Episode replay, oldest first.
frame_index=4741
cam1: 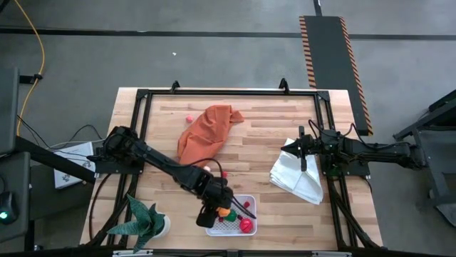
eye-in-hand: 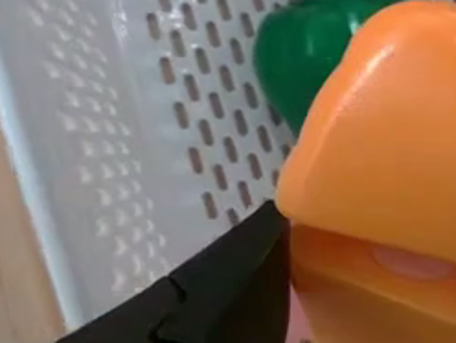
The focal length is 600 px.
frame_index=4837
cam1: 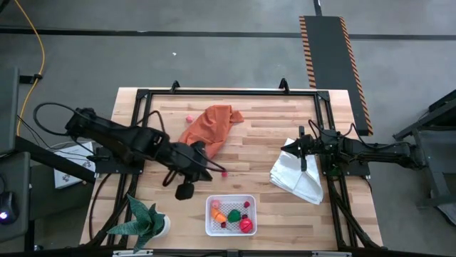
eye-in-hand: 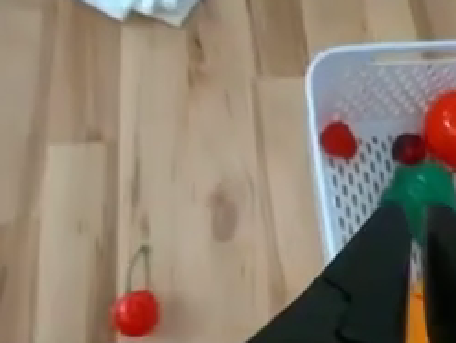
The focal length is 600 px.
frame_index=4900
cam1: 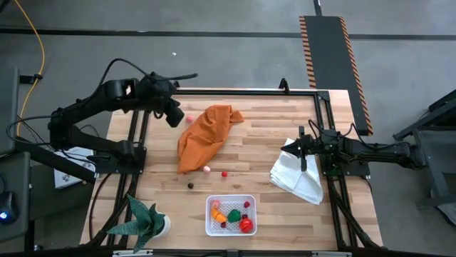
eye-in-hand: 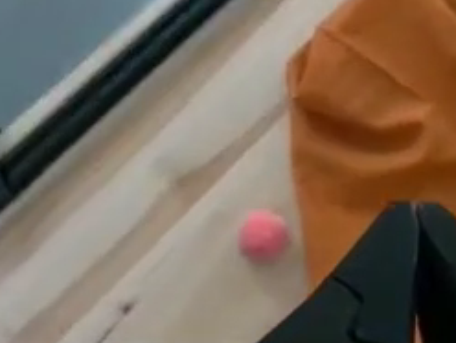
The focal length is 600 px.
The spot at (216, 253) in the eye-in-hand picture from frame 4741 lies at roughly 8 centimeters from the camera.
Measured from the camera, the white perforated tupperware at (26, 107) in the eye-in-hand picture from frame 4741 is 11 centimeters away.
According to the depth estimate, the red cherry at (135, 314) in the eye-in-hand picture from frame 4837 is 36 centimeters from the camera.
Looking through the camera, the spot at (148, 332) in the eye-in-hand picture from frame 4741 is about 6 centimeters away.
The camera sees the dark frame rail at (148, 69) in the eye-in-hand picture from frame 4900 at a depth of 47 centimeters.
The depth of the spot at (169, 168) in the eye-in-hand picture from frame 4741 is 20 centimeters.
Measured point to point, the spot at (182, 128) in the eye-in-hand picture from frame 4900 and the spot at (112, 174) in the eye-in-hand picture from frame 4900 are 6 centimeters apart.
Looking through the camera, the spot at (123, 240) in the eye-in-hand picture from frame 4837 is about 39 centimeters away.
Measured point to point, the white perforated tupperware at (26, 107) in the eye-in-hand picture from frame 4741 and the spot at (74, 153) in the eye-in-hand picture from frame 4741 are 2 centimeters apart.
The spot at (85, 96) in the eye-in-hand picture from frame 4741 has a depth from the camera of 16 centimeters.
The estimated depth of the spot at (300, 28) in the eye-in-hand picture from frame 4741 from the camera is 16 centimeters.
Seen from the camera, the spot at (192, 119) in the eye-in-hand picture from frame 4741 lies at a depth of 20 centimeters.
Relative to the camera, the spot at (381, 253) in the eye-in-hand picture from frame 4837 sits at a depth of 8 centimeters.
